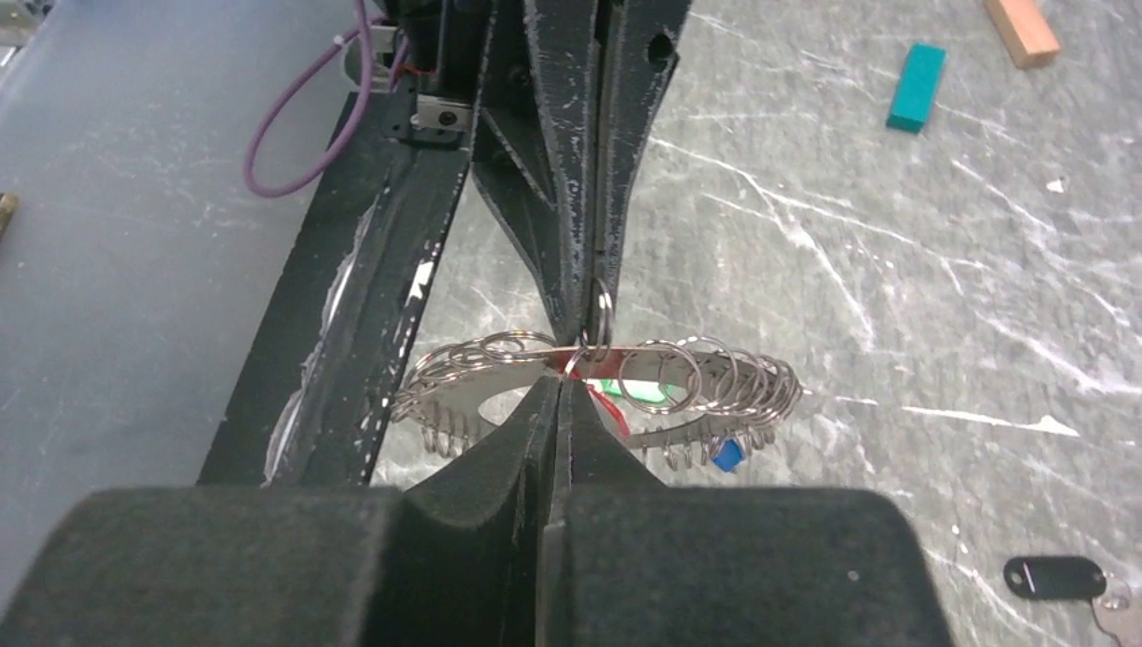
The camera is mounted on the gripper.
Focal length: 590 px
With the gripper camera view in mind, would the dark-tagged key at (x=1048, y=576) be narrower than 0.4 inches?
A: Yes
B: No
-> B
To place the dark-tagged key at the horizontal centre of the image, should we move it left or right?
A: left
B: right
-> A
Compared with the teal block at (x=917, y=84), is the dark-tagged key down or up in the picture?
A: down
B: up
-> A
